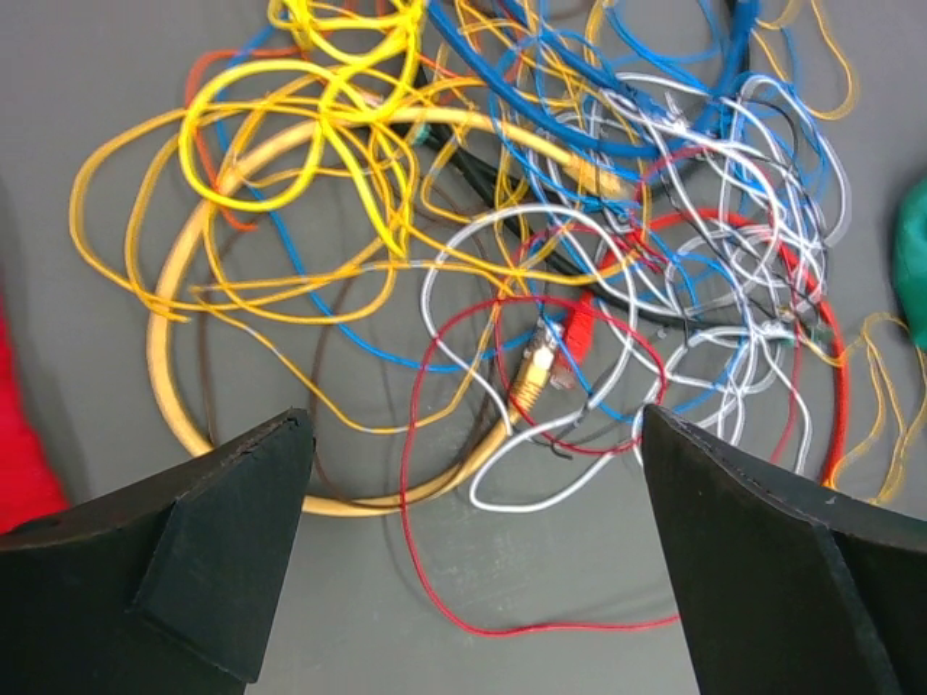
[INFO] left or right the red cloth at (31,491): Left.
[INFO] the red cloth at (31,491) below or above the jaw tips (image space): Below.
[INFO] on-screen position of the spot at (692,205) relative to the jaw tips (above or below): Above.
